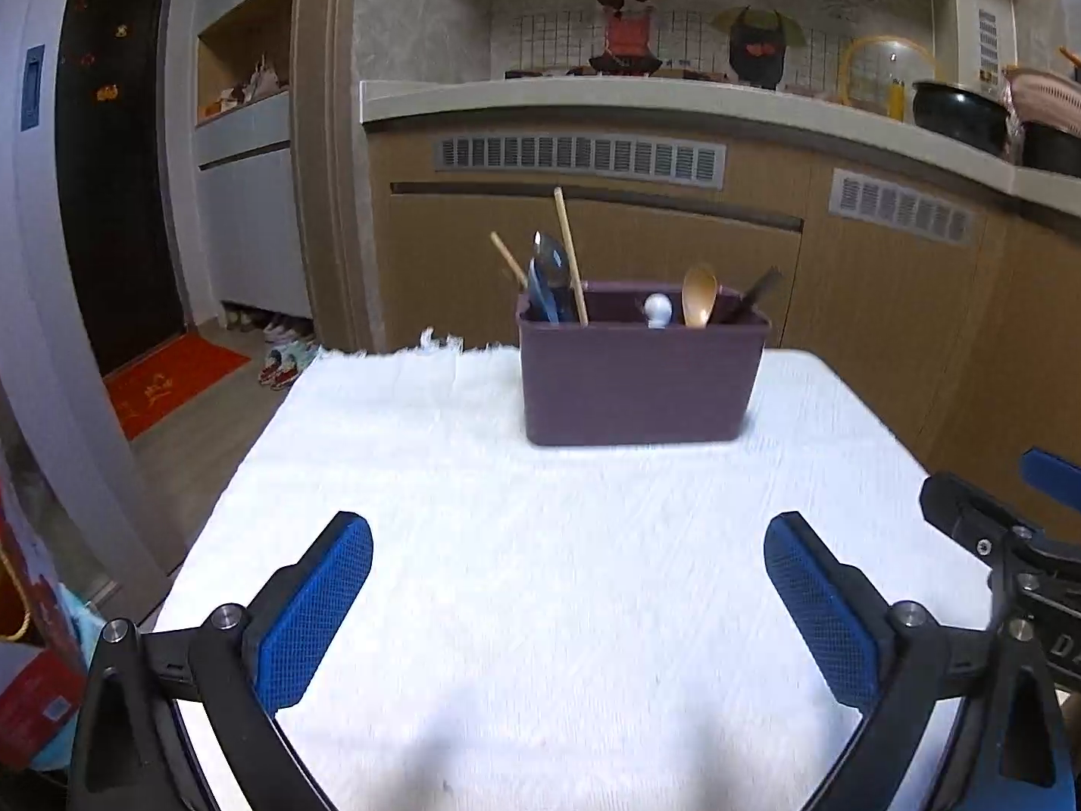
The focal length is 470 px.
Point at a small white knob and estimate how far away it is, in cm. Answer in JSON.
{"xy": [657, 310], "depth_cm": 33.8}
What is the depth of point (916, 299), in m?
0.677
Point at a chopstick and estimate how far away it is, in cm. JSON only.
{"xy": [578, 292], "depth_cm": 34.7}
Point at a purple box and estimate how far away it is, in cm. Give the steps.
Position in the image: (607, 381)
Edges: (522, 365), (759, 360)
Size in pixels = √((759 − 522)² + (365 − 360)²) = 237 px
True size ≈ 17.6 cm
Depth = focal length × true size ÷ size in pixels = 470 × 17.6 ÷ 237 = 34.9 cm
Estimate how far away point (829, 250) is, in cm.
70.9
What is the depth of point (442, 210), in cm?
95.7
